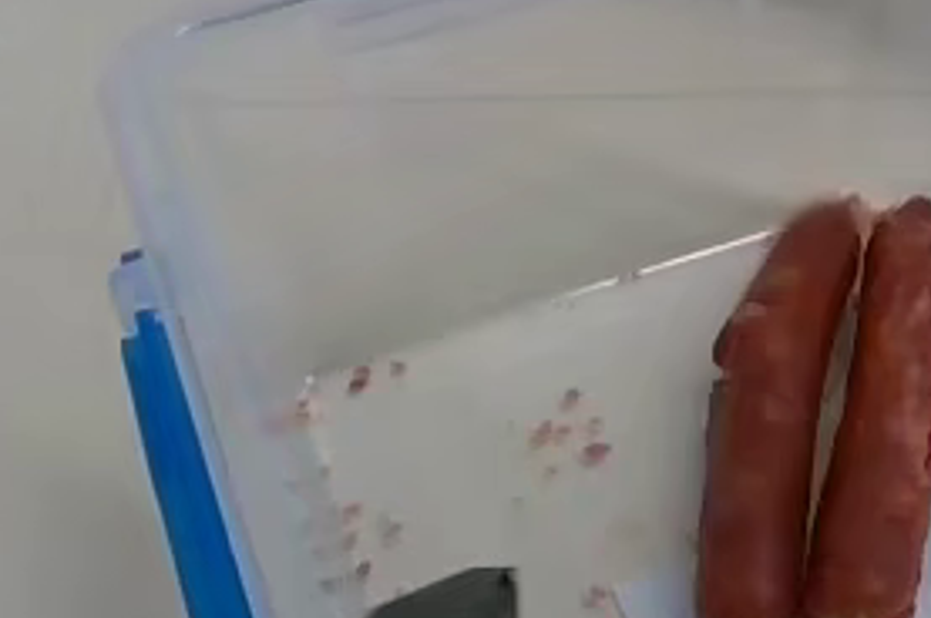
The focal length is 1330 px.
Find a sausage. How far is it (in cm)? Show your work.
Location: (781, 330)
Opposite edges: (709, 409), (815, 428)
Apparent size = sqrt((815 - 709)^2 + (428 - 409)^2) = 108 px
True size: about 1.7 cm
Distance = focal length * true size / apparent size = 1330 * 1.7 / 108 = 20.9 cm
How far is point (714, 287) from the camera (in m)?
0.24
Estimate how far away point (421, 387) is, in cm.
23.5
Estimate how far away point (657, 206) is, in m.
0.26
